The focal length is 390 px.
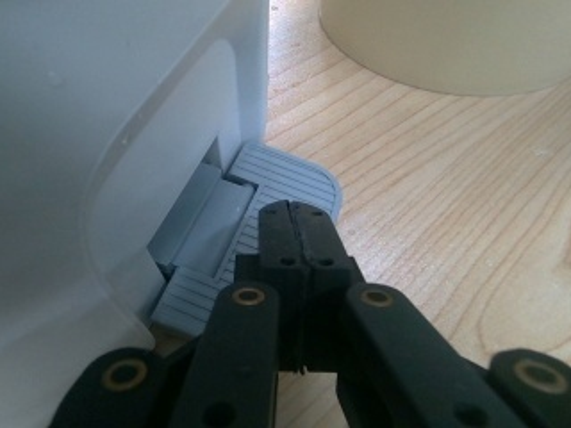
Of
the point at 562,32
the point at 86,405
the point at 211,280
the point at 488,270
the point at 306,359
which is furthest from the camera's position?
the point at 562,32

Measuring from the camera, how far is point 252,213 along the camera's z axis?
12.3cm

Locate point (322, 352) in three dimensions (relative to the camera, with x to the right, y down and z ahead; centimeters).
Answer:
(0.7, 2.8, 8.0)

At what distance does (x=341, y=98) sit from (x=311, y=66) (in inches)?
1.00

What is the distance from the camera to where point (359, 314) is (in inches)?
2.63

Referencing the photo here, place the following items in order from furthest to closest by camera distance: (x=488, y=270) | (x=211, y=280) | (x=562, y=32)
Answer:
(x=562, y=32) → (x=488, y=270) → (x=211, y=280)

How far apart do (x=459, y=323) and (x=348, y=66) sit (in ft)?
0.402

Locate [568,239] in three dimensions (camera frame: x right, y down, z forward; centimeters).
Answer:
(9.3, 0.9, 13.7)

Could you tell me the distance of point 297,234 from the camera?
9.0 centimetres

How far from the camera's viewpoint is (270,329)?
0.061 meters

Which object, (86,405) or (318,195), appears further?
(318,195)

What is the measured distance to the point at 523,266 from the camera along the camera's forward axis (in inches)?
5.16

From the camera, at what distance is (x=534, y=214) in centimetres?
14.2

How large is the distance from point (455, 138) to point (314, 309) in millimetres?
114

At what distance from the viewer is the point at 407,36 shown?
0.161 metres

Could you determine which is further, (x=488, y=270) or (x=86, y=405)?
(x=488, y=270)

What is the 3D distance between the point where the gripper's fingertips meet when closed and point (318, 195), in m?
0.028

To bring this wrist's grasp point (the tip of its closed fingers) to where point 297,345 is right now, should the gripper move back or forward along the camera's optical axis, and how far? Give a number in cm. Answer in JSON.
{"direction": "back", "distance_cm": 3.3}

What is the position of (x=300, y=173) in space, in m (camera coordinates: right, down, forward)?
(0.005, -0.014, 0.137)

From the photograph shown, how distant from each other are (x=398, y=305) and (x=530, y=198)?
0.103m

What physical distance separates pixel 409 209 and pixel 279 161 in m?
0.049

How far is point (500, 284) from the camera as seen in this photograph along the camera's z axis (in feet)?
0.418

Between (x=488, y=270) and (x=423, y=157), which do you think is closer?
(x=488, y=270)

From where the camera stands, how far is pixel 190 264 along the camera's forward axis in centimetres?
11.0

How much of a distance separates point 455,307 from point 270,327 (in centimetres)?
8.2

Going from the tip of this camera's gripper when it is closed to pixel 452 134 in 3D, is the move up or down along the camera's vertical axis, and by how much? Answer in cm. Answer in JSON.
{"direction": "up", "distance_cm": 3.8}

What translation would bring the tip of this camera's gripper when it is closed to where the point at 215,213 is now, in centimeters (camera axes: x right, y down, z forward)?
(-2.2, -0.7, 0.9)
